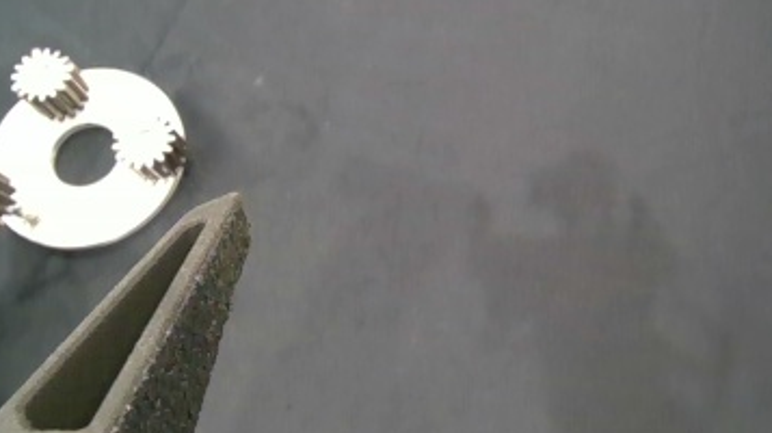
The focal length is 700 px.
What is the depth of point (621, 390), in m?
0.449
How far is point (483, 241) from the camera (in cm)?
48.1
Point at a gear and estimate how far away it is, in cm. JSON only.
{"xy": [46, 83], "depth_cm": 47.8}
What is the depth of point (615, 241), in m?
0.480
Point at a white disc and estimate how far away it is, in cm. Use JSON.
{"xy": [76, 215], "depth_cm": 48.3}
